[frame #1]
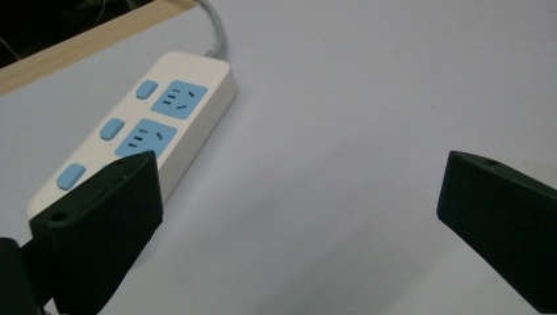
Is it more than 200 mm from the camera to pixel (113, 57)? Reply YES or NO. YES.
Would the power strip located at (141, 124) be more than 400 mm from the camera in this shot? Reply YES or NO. NO.
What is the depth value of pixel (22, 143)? 250 mm.
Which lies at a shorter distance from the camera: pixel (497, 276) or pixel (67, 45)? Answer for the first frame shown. Pixel (497, 276).
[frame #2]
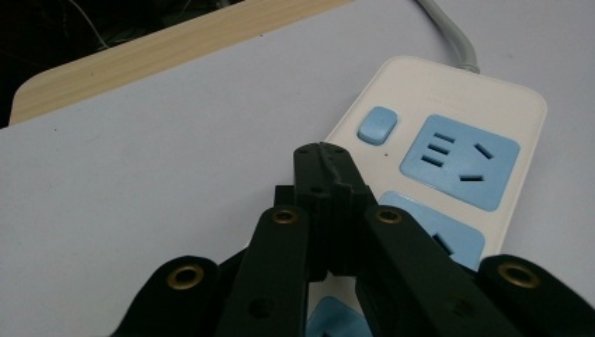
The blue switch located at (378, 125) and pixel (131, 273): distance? 124 mm.
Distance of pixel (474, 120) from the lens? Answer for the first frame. 212 mm.
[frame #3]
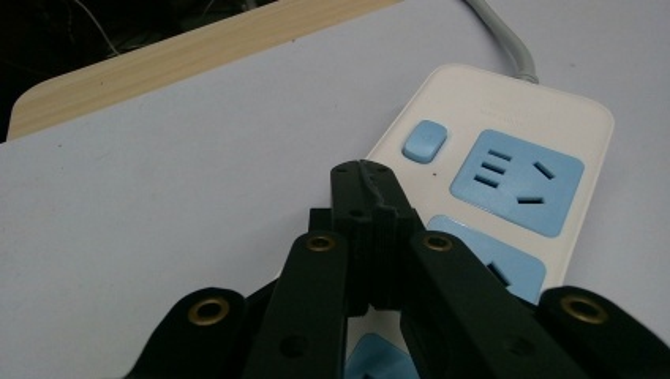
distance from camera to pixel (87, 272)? 144 mm.
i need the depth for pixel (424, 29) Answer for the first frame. 272 mm.
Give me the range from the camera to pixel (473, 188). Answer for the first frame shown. 80 mm.
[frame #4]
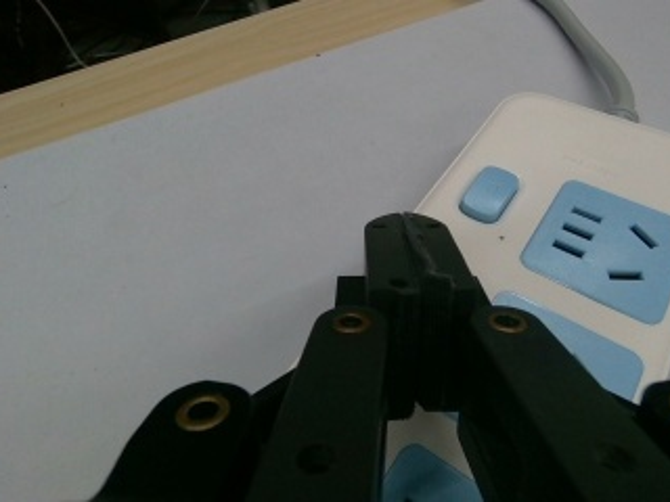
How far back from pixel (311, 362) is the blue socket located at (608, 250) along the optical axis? 43 mm.
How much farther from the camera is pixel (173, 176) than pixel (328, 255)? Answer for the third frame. 100 mm.
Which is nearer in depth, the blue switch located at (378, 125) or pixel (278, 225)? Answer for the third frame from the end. Pixel (278, 225).
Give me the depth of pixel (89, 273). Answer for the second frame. 136 mm.
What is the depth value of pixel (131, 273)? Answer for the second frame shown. 133 mm.
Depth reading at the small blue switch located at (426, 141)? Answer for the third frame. 123 mm.
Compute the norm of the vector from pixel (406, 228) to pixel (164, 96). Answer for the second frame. 180 mm.
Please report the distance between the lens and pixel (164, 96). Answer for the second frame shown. 198 mm.
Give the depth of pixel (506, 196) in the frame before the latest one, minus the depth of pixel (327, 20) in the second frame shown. -113 mm.
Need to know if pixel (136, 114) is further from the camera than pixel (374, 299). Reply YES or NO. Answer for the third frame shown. YES.
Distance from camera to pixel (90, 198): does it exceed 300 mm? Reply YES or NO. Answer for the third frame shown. NO.
